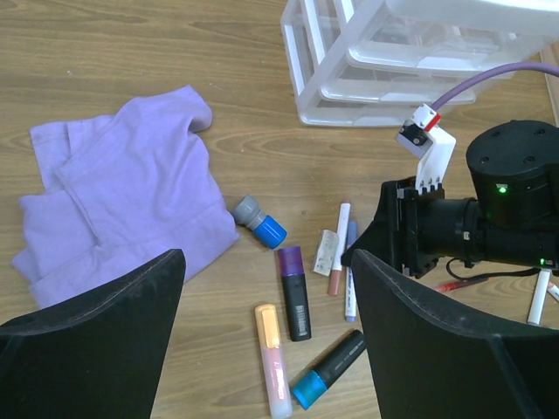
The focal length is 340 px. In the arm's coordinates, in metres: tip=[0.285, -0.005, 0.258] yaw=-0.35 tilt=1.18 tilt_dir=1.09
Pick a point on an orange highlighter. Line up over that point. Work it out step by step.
Orange highlighter: pixel (266, 313)
Spot straight below the gripper: (208, 290)
Error right in the image: about 0.061 m
Error up in the image: about -0.025 m
Image right, in the arm's axes = (cos(yaw), sin(yaw)) = (cos(-0.35), sin(-0.35)) = (0.939, -0.343)
Image up, in the arm's axes = (-sin(yaw), cos(yaw)) = (0.343, 0.939)
Move = error right * image right + error up * image up = 0.061 * (0.939, -0.343) + (-0.025) * (0.343, 0.939) = (0.049, -0.044) m
New position = tip + move = (0.285, -0.005) + (0.049, -0.044) = (0.334, -0.049) m
Length of the move = sqrt(0.049^2 + (-0.044)^2) = 0.066 m
Lined up already (within 0.02 m)? 0.066 >= 0.02, so no
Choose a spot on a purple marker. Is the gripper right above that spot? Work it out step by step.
Purple marker: pixel (293, 283)
Spot straight below the gripper: (208, 290)
Error right in the image: about 0.093 m
Error up in the image: about 0.008 m
Image right, in the arm's axes = (cos(yaw), sin(yaw)) = (cos(-0.35), sin(-0.35)) = (0.939, -0.343)
Image up, in the arm's axes = (-sin(yaw), cos(yaw)) = (0.343, 0.939)
Move = error right * image right + error up * image up = 0.093 * (0.939, -0.343) + 0.008 * (0.343, 0.939) = (0.090, -0.024) m
New position = tip + move = (0.285, -0.005) + (0.090, -0.024) = (0.375, -0.029) m
Length of the move = sqrt(0.090^2 + (-0.024)^2) = 0.093 m
Lined up (within 0.02 m)? 0.093 >= 0.02, so no
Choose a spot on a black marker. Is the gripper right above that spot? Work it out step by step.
Black marker: pixel (328, 370)
Spot straight below the gripper: (208, 290)
Error right in the image: about 0.135 m
Error up in the image: about -0.086 m
Image right, in the arm's axes = (cos(yaw), sin(yaw)) = (cos(-0.35), sin(-0.35)) = (0.939, -0.343)
Image up, in the arm's axes = (-sin(yaw), cos(yaw)) = (0.343, 0.939)
Move = error right * image right + error up * image up = 0.135 * (0.939, -0.343) + (-0.086) * (0.343, 0.939) = (0.097, -0.127) m
New position = tip + move = (0.285, -0.005) + (0.097, -0.127) = (0.382, -0.132) m
Length of the move = sqrt(0.097^2 + (-0.127)^2) = 0.160 m
Lined up (within 0.02 m)? 0.160 >= 0.02, so no
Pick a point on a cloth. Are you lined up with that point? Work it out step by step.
Cloth: pixel (133, 194)
Spot straight below the gripper: (208, 290)
Error right in the image: about -0.083 m
Error up in the image: about 0.089 m
Image right, in the arm's axes = (cos(yaw), sin(yaw)) = (cos(-0.35), sin(-0.35)) = (0.939, -0.343)
Image up, in the arm's axes = (-sin(yaw), cos(yaw)) = (0.343, 0.939)
Move = error right * image right + error up * image up = -0.083 * (0.939, -0.343) + 0.089 * (0.343, 0.939) = (-0.047, 0.112) m
New position = tip + move = (0.285, -0.005) + (-0.047, 0.112) = (0.238, 0.107) m
Length of the move = sqrt((-0.047)^2 + 0.112^2) = 0.121 m
Lined up (within 0.02 m)? 0.121 >= 0.02, so no
